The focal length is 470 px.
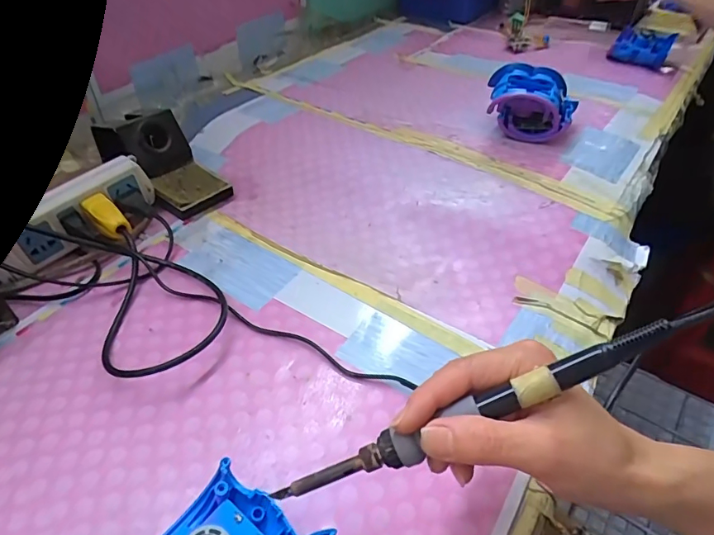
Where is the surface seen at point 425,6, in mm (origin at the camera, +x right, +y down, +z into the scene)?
(138, -531, 958)

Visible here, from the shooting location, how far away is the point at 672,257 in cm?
89.2

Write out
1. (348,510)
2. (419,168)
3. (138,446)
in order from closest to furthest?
(348,510) < (138,446) < (419,168)

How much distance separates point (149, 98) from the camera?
63.9cm

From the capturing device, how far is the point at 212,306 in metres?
0.41

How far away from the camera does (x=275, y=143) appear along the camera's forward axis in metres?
0.59

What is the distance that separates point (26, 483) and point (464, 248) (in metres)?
0.39

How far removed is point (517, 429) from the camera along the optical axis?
0.707 feet

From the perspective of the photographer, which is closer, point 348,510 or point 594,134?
point 348,510

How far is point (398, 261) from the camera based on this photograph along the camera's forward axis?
1.505 feet

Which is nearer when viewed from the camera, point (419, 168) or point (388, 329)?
point (388, 329)

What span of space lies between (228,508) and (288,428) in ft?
0.24

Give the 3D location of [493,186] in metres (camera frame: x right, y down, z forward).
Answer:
(0.147, -0.088, 0.509)

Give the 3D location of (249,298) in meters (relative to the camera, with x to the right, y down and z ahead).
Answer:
(-0.097, 0.028, 0.423)

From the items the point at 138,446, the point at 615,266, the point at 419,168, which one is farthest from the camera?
the point at 419,168

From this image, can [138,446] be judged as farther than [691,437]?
No

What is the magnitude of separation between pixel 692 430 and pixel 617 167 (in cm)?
55.8

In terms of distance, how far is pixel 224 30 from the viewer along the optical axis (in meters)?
0.70

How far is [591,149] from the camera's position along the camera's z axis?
0.57m

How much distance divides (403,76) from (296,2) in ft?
0.74

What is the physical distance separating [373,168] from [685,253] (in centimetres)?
68.8

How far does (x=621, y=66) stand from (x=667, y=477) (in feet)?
2.46

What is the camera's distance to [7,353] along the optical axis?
15.18 inches
